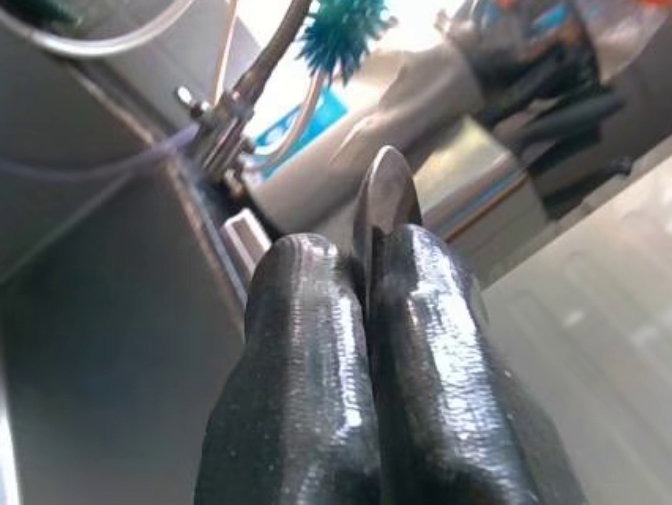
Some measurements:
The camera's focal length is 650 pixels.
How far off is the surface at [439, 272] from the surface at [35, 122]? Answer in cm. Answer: 49.1 centimetres
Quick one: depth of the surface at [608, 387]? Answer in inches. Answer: 27.1 inches
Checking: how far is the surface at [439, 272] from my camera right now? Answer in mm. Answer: 81 millimetres
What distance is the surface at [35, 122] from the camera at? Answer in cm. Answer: 48.7 centimetres
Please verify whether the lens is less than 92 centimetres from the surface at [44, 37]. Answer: yep
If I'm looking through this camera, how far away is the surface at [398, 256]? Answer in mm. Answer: 86 millimetres
